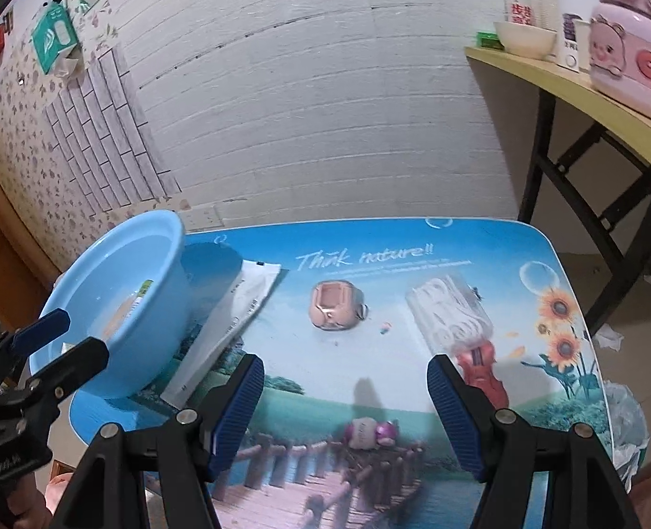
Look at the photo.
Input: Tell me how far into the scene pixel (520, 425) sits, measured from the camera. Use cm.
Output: Depth: 5.9 cm.
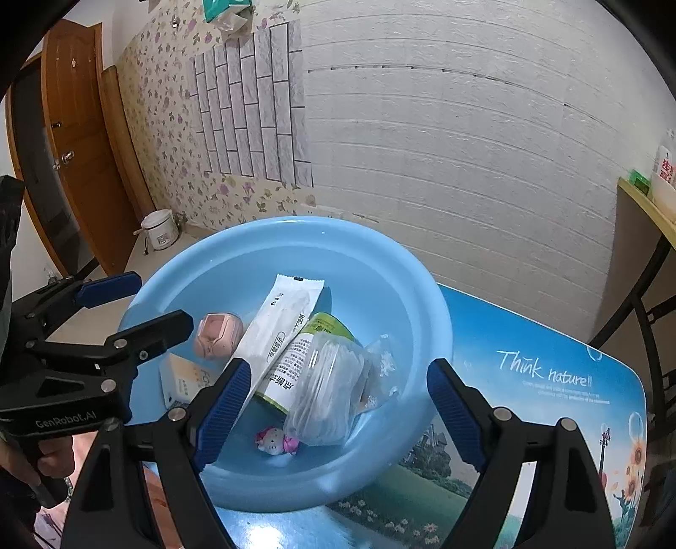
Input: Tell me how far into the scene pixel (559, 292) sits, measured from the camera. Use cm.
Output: Depth: 58.6 cm.
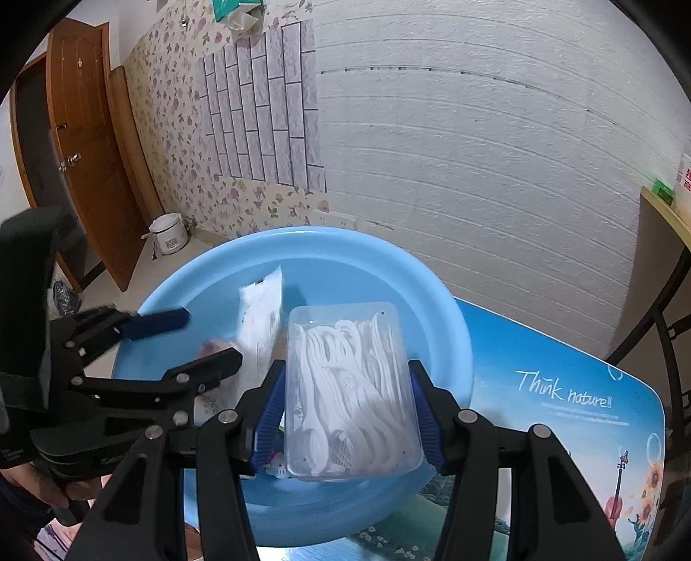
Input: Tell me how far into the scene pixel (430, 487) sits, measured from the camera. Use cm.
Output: Depth: 15.9 cm.
